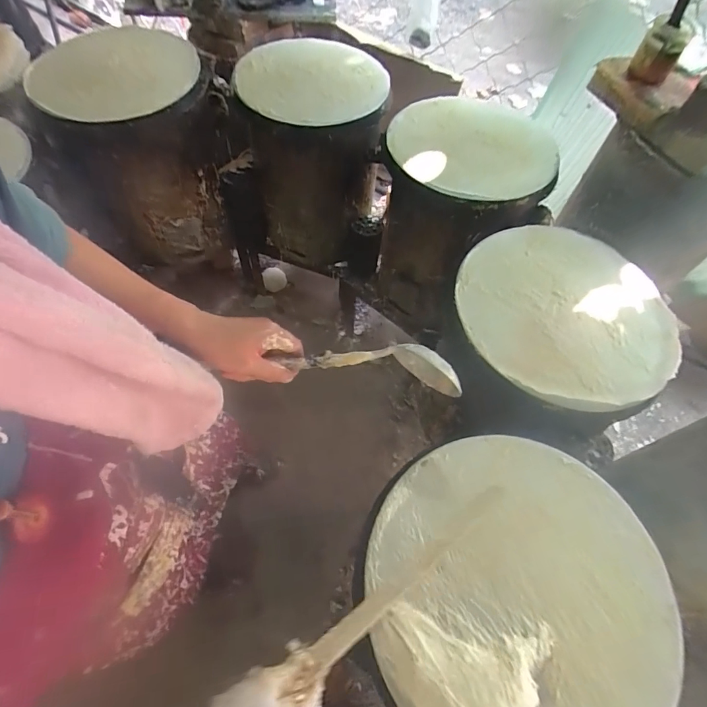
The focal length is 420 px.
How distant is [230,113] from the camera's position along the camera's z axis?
109.5 centimetres

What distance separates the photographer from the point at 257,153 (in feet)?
3.638

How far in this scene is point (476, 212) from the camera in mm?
886

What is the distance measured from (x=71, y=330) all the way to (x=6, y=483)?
8.6 cm

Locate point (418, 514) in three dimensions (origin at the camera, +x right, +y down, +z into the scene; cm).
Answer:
(8.8, 21.5, 56.2)

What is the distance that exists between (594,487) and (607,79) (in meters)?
0.920

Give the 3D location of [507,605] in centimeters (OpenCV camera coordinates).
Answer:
(18.7, 30.5, 50.8)

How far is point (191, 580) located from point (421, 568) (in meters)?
0.396

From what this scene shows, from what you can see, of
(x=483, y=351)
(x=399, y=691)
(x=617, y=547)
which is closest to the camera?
(x=399, y=691)

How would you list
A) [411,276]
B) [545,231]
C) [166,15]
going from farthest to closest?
[166,15] → [411,276] → [545,231]

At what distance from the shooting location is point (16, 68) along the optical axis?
1014 mm

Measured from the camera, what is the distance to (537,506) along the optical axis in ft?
1.820

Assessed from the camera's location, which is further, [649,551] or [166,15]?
[166,15]

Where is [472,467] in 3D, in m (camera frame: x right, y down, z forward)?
(0.169, 0.162, 0.593)

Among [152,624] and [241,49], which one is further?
[241,49]

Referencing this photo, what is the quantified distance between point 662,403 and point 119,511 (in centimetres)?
176.4

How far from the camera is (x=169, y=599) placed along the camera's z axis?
1.965 feet

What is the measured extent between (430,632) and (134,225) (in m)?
1.263

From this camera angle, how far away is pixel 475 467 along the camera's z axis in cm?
59.2

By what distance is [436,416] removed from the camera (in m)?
0.992

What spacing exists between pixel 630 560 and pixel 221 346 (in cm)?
57.4

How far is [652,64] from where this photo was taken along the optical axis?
2.937ft

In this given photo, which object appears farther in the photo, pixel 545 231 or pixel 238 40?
pixel 238 40
